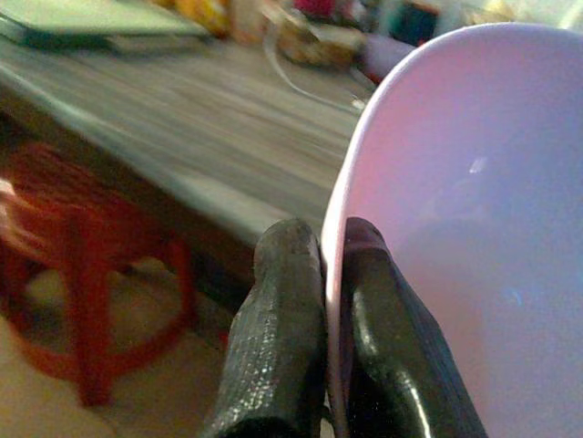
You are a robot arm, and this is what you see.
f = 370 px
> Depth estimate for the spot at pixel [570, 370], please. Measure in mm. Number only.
137
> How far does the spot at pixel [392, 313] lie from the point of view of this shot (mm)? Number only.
61
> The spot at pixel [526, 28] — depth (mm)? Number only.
97
